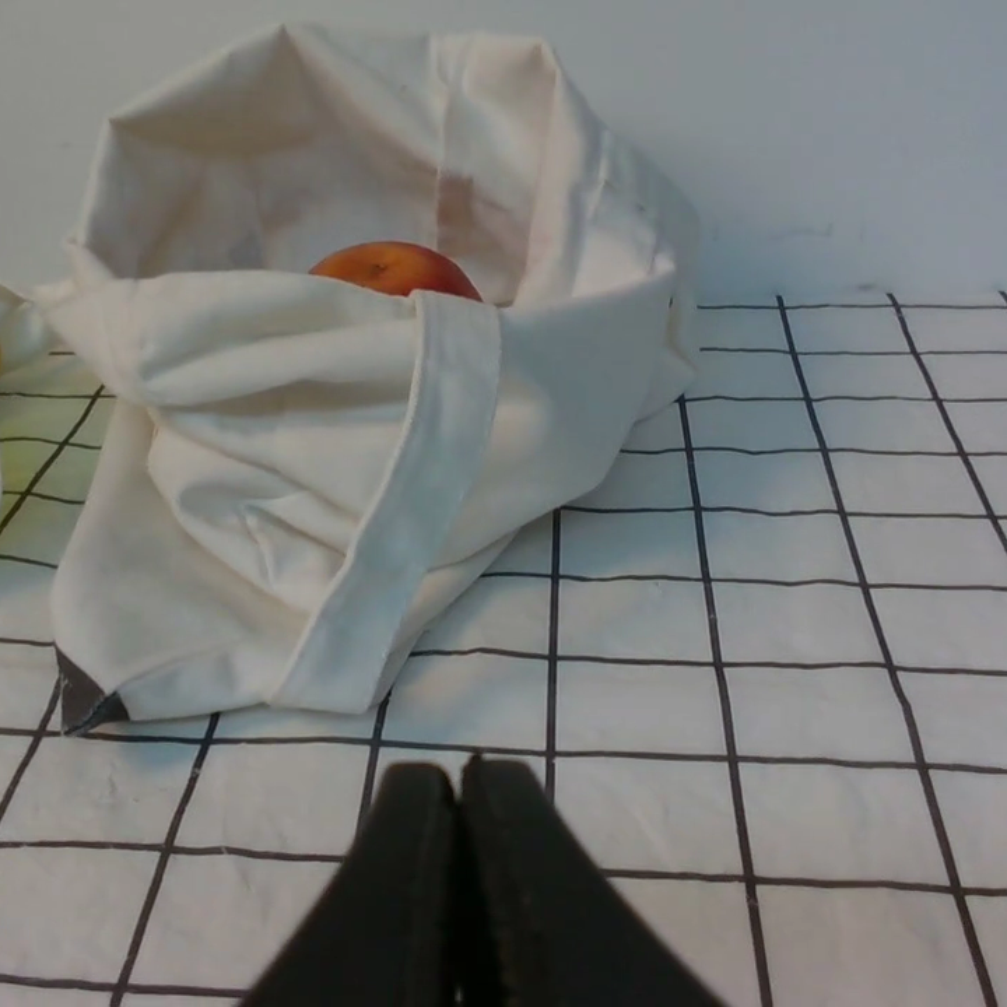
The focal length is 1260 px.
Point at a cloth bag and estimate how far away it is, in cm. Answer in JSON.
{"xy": [319, 460], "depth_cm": 37.4}
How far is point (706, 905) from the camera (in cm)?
31.6
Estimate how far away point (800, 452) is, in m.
0.490
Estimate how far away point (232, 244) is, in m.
0.509
